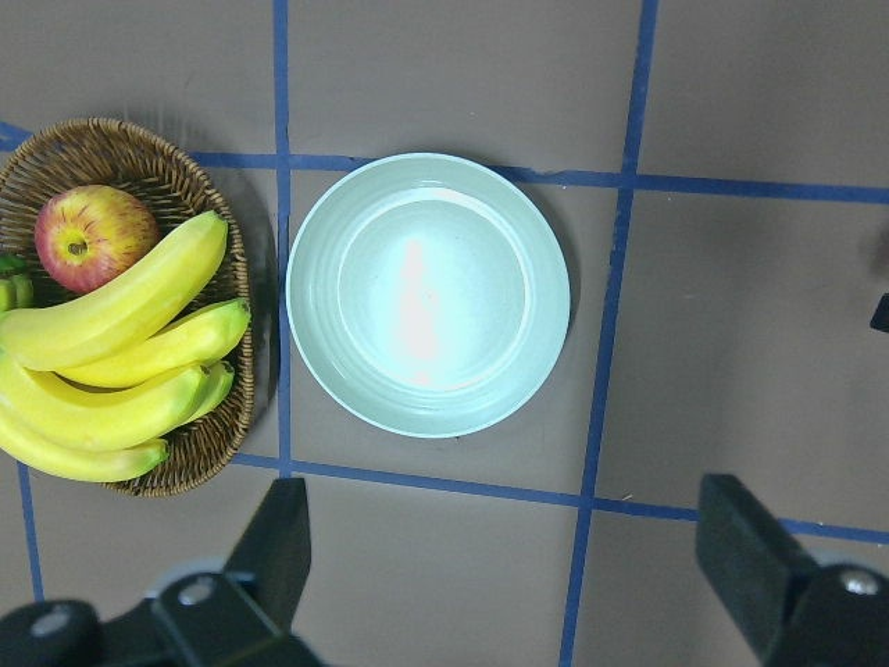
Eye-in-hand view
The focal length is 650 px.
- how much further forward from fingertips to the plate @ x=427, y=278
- 305 mm
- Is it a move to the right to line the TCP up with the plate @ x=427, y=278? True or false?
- False
